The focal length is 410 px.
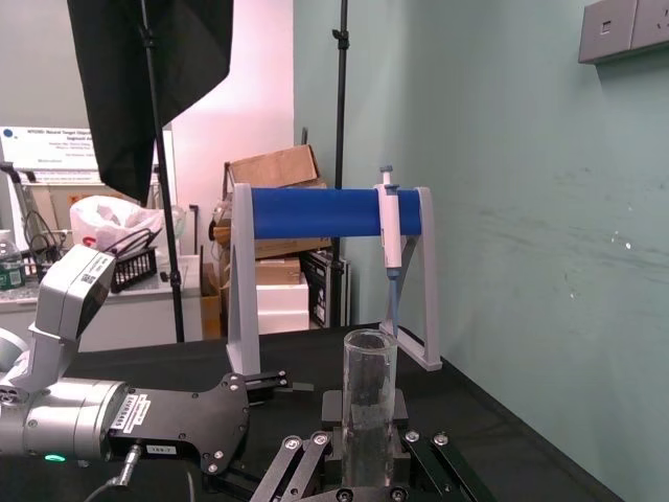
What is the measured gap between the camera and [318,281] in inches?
69.63

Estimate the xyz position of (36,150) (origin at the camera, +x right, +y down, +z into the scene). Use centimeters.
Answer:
(-173.3, -61.7, 233.5)

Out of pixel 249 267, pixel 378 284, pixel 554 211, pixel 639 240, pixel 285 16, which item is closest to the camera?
pixel 249 267

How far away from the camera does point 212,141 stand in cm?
249.8

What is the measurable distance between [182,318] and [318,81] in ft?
4.897

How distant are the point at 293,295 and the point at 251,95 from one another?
142.7 centimetres

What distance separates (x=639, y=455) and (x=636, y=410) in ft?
0.243

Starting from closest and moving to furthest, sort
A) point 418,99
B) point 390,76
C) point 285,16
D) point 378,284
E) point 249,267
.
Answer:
point 249,267
point 418,99
point 390,76
point 378,284
point 285,16

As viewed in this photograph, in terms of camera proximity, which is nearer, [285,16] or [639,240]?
[639,240]

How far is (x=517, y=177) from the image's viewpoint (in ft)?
2.844

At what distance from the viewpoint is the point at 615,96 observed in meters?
0.661

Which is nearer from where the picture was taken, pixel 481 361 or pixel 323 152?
pixel 481 361

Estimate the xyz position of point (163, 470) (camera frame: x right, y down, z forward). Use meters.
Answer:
(-0.183, 0.222, 0.427)

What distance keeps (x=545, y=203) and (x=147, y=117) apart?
95.8cm

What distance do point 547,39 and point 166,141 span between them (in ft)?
7.054

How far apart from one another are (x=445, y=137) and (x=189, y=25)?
2.387ft

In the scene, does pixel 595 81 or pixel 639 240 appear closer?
pixel 639 240

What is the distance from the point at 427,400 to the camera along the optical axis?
558 mm

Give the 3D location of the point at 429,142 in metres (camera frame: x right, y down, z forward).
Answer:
(0.257, -0.327, 1.170)

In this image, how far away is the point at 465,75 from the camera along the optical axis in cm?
100.4

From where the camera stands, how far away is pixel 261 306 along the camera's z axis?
5.639 ft

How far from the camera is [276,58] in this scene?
2.498 metres

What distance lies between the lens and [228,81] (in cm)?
244.8
